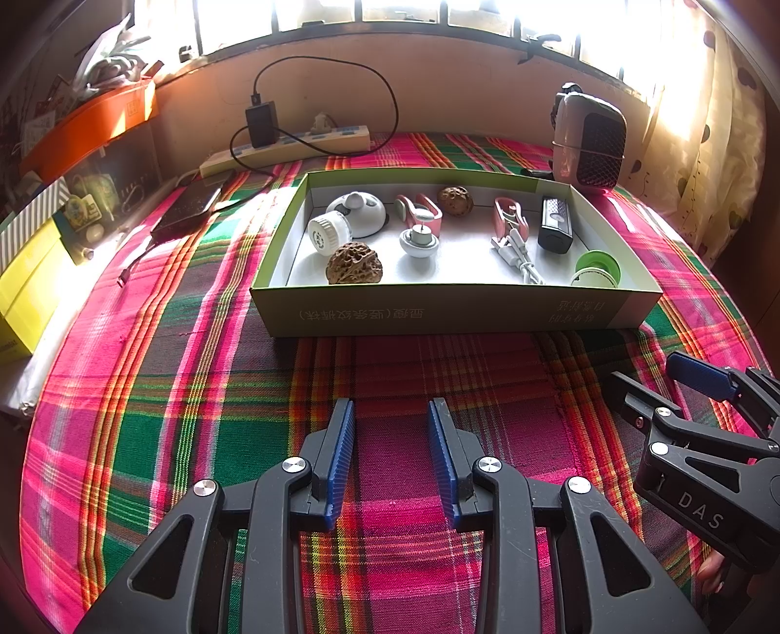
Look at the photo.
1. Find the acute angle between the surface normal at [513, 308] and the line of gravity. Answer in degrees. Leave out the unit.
88
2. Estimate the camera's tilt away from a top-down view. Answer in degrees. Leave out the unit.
42
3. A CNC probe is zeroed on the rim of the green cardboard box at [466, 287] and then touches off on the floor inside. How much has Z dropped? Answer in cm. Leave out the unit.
3.5
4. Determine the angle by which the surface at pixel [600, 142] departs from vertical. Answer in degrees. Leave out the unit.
7
